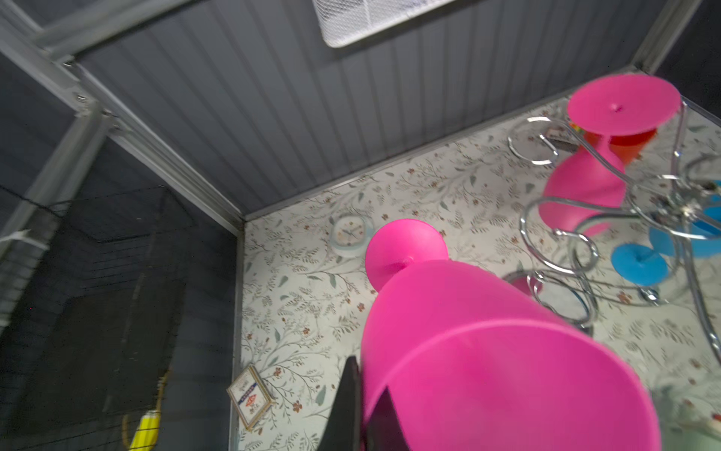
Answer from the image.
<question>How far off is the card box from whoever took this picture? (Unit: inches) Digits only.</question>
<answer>19.5</answer>
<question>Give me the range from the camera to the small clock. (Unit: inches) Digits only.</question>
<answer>23.7</answer>
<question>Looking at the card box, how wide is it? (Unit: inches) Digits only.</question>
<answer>2.7</answer>
